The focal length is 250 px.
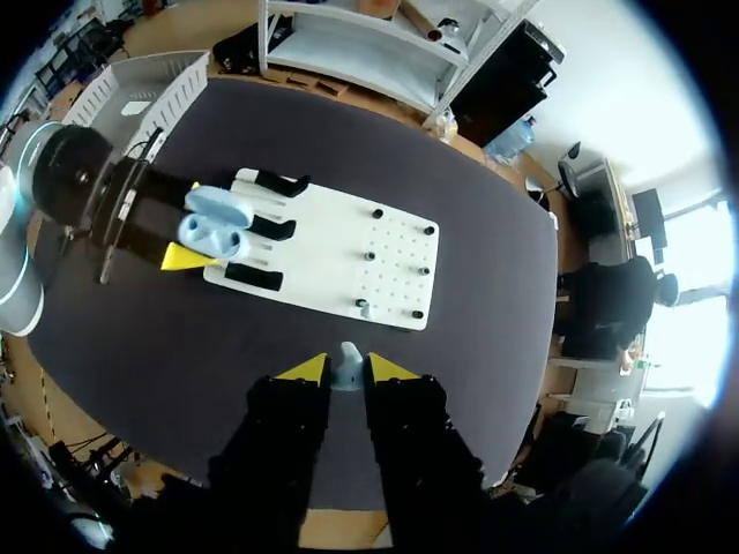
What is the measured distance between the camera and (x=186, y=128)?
0.273m

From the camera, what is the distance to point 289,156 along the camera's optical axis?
1.018ft

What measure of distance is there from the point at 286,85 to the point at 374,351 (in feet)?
5.096

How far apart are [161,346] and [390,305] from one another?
1.025 ft

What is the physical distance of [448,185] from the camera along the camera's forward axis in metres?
0.374

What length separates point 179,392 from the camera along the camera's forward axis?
22.6 cm

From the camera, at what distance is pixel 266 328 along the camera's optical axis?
273 mm

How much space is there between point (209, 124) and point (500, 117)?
5.232ft

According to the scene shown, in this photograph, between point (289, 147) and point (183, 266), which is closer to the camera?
point (183, 266)

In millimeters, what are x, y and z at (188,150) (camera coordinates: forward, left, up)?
(271, 250, 178)

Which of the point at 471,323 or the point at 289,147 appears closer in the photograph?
the point at 289,147

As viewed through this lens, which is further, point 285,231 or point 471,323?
point 471,323

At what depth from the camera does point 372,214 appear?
1.057 feet

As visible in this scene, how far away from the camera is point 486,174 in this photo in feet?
1.339

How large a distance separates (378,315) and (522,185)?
1890 mm

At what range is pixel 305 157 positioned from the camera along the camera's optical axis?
31.6 cm

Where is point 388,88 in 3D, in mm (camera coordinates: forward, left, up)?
(1133, -193, 1059)
